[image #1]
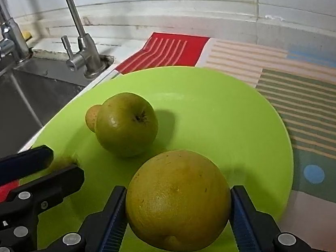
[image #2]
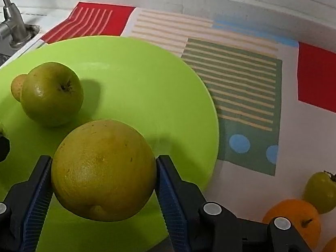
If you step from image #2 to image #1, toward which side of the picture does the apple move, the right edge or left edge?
right edge
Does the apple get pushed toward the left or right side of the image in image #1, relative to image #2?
right
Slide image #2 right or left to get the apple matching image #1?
right
